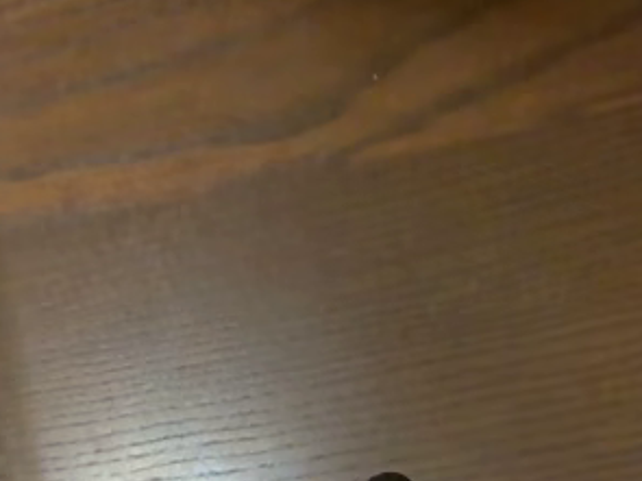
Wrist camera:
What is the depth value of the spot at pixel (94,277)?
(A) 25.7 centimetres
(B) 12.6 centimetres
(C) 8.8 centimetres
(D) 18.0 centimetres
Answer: (A) 25.7 centimetres
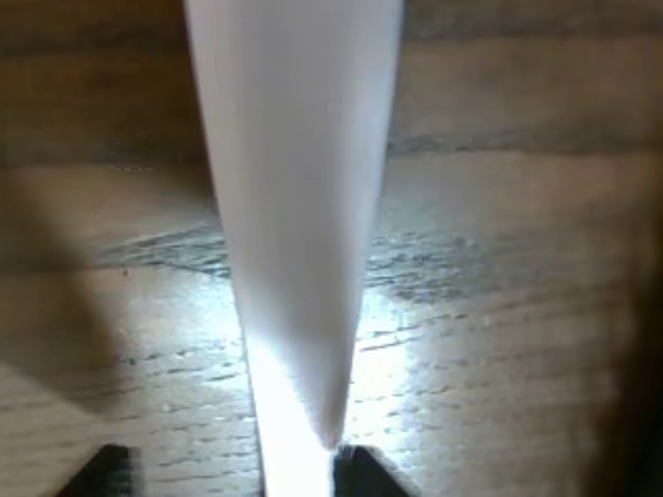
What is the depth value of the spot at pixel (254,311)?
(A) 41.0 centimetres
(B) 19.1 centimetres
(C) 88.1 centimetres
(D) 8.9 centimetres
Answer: (D) 8.9 centimetres
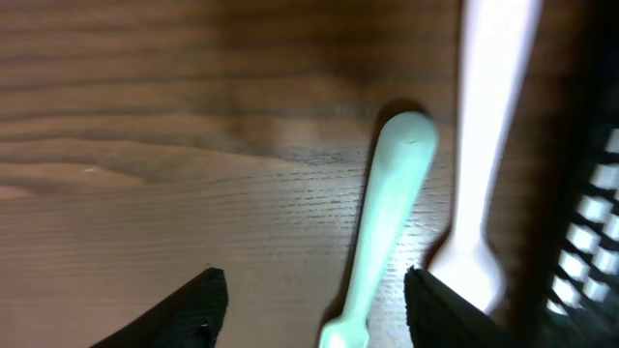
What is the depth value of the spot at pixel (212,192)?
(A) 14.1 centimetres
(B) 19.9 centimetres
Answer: (A) 14.1 centimetres
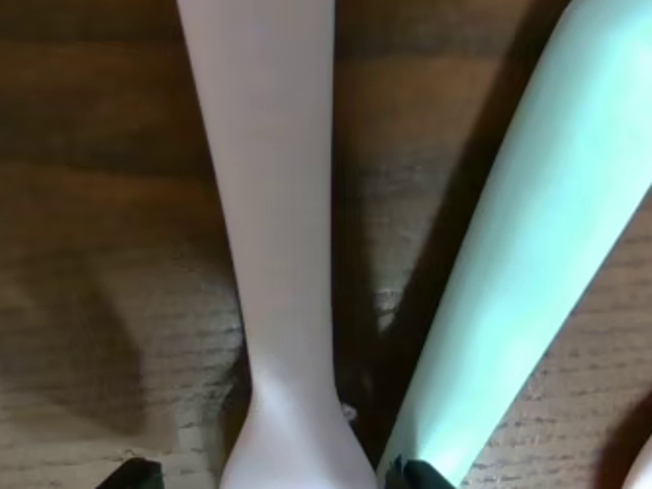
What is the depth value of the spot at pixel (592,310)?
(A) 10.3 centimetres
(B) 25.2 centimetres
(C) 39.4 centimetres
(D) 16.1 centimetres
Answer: (A) 10.3 centimetres
